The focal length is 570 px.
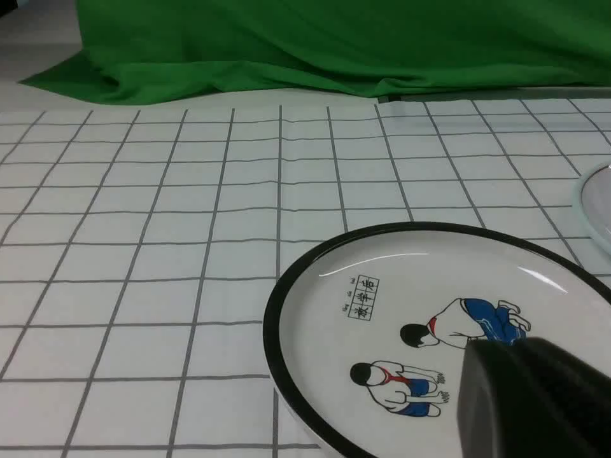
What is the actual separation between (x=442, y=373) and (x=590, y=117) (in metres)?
0.374

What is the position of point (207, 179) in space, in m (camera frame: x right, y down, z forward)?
(-0.078, -0.040, 0.456)

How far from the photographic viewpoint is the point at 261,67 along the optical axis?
0.612 meters

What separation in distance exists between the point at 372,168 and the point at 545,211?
13.3 cm

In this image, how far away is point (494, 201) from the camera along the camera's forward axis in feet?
1.404

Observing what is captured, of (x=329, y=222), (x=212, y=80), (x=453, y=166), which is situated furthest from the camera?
(x=212, y=80)

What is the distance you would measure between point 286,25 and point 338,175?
0.727 ft

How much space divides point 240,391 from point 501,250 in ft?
0.578

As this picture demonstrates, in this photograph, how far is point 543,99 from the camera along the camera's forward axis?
1.925ft

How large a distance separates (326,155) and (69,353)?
26.9cm

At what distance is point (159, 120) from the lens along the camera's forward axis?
1.803ft

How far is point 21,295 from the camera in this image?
339 millimetres

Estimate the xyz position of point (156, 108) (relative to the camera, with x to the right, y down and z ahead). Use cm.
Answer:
(-14.9, -12.1, 57.3)

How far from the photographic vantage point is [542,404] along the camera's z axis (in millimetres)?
96

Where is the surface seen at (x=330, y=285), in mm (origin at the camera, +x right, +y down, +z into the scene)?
(14, 33, 334)

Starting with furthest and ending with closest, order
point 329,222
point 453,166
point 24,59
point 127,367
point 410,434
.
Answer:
point 24,59 > point 453,166 > point 329,222 > point 127,367 > point 410,434

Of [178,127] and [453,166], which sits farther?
[178,127]

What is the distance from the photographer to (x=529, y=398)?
0.097m

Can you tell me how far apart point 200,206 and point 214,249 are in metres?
0.056

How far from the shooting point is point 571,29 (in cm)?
59.4

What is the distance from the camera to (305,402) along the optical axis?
0.249m

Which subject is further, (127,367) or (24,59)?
(24,59)

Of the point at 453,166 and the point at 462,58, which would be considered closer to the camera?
the point at 453,166
